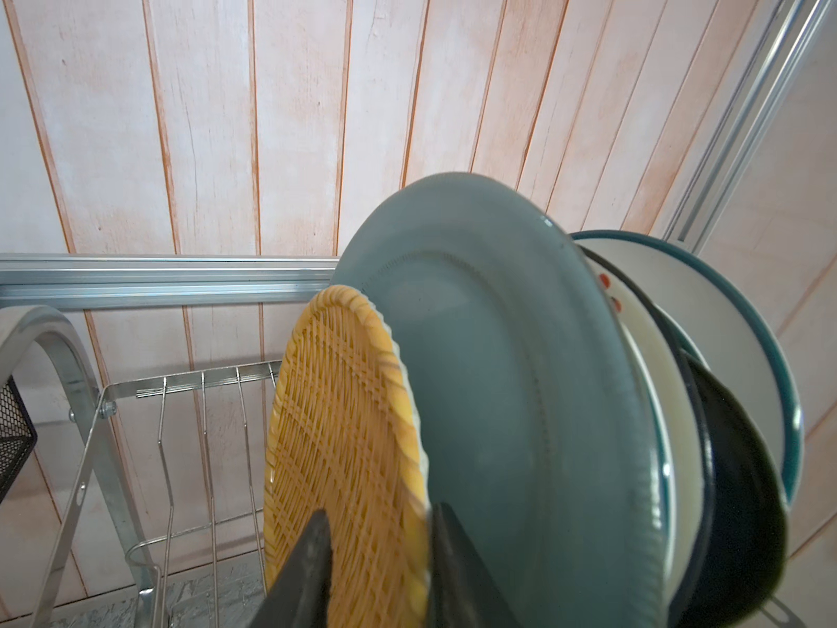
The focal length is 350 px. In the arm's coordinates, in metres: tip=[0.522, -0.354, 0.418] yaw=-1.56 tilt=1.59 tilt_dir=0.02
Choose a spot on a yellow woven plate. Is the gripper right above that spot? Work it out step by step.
Yellow woven plate: at (347, 463)
Going straight down, the gripper lands at: (373, 570)
Offset right in the image: about -0.012 m
Offset up in the image: about 0.043 m
Image right, in the arm's axes = (cos(yaw), sin(yaw)) = (cos(-1.56), sin(-1.56)) = (0.011, -1.000)
Image up, in the arm's axes = (-sin(yaw), cos(yaw)) = (1.000, 0.011)
Move = offset right * image right + offset up * image up = -0.012 * (0.011, -1.000) + 0.043 * (1.000, 0.011) = (0.043, 0.012) m
New position = tip + move = (0.522, -0.354) + (0.043, 0.012) = (0.565, -0.342) m
Distance to move = sqrt(0.043^2 + 0.012^2) = 0.045 m
Lined up (within 0.02 m)? 0.045 >= 0.02, so no
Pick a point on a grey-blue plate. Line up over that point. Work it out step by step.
Grey-blue plate: at (479, 284)
Going straight down, the gripper lands at: (373, 570)
Offset right in the image: about 0.030 m
Offset up in the image: about 0.056 m
Image right, in the arm's axes = (cos(yaw), sin(yaw)) = (cos(-1.56), sin(-1.56)) = (0.011, -1.000)
Image up, in the arm's axes = (-sin(yaw), cos(yaw)) = (1.000, 0.011)
Move = offset right * image right + offset up * image up = 0.030 * (0.011, -1.000) + 0.056 * (1.000, 0.011) = (0.056, -0.029) m
New position = tip + move = (0.522, -0.354) + (0.056, -0.029) = (0.578, -0.383) m
Distance to move = sqrt(0.056^2 + (-0.029)^2) = 0.063 m
Lined up before the move (within 0.02 m)? 0.063 >= 0.02, so no
